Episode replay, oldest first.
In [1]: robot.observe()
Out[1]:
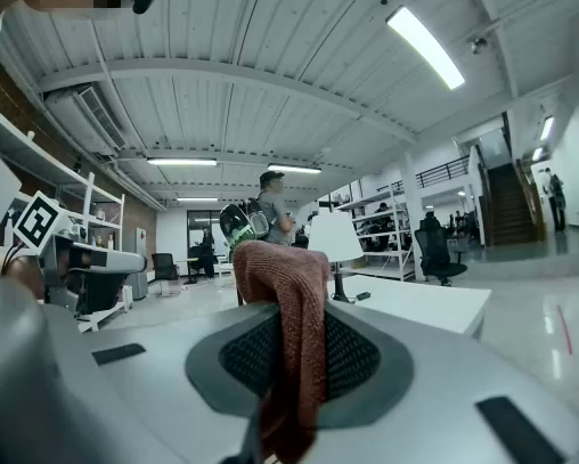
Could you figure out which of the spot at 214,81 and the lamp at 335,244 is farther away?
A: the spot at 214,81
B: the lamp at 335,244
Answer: A
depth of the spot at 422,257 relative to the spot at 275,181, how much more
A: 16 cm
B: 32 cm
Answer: B
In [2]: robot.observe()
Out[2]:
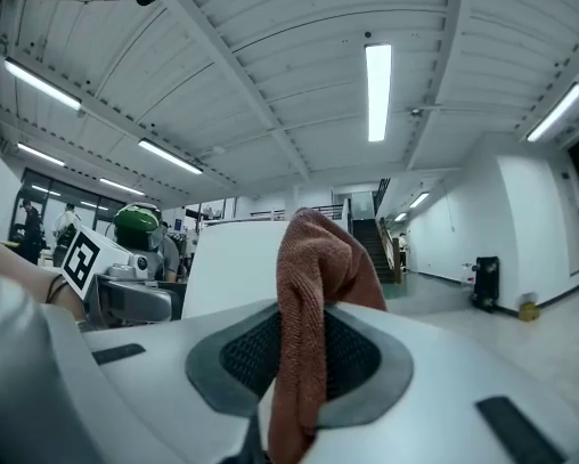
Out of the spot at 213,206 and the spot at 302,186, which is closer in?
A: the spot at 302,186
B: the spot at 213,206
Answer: A
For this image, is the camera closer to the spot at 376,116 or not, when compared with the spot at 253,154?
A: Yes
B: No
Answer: A
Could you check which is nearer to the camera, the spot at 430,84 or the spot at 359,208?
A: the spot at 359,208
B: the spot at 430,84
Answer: B
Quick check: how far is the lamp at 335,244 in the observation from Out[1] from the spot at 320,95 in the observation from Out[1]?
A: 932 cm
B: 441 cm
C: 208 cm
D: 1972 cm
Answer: C
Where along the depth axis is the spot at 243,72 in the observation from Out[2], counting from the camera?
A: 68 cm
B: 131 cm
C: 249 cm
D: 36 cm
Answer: B
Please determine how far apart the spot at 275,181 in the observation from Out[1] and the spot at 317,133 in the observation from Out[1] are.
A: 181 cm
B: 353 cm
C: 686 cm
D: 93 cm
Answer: A
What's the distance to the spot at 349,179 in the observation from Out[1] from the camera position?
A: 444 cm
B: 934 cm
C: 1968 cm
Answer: A
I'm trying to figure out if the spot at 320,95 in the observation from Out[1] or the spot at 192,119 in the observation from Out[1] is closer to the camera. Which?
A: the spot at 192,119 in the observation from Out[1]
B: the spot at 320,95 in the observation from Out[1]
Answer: B
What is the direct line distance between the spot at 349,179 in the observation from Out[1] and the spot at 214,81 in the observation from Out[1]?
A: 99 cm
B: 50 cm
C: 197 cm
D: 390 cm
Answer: D
